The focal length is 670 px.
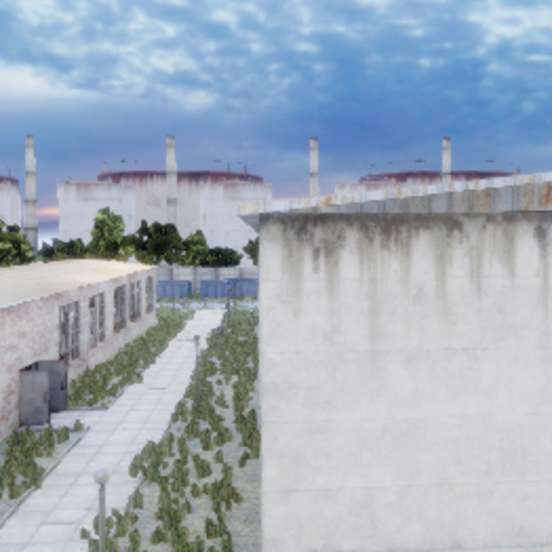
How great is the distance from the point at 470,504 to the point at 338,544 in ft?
9.03

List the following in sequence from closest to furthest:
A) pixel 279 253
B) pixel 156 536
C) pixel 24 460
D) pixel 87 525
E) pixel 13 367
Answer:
pixel 279 253
pixel 156 536
pixel 87 525
pixel 24 460
pixel 13 367

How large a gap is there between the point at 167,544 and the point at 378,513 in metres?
6.28

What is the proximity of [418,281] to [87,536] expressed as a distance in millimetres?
10719

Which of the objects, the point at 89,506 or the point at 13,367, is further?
the point at 13,367

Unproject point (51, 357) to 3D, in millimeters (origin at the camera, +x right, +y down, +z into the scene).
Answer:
(-10213, 3716, 32251)

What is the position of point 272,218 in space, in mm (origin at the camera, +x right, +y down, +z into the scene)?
(-14, -1123, 13028)

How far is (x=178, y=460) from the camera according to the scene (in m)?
22.5

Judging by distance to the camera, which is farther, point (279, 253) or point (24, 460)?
point (24, 460)

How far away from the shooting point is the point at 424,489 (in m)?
13.4

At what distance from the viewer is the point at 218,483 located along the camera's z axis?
20432 millimetres

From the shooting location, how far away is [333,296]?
13.1 meters

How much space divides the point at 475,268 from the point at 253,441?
13532 mm

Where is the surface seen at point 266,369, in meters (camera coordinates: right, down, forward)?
(-0.13, 1.81, 13.19)

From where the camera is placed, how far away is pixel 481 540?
13453mm

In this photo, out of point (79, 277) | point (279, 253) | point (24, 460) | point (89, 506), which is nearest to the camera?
point (279, 253)

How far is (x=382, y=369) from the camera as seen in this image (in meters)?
13.2

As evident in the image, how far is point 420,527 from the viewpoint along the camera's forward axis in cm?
1341

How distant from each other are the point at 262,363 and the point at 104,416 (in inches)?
721

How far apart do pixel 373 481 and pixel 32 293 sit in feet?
71.9

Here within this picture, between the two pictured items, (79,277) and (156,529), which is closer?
(156,529)

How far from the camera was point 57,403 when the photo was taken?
30.4m

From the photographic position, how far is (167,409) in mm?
30385
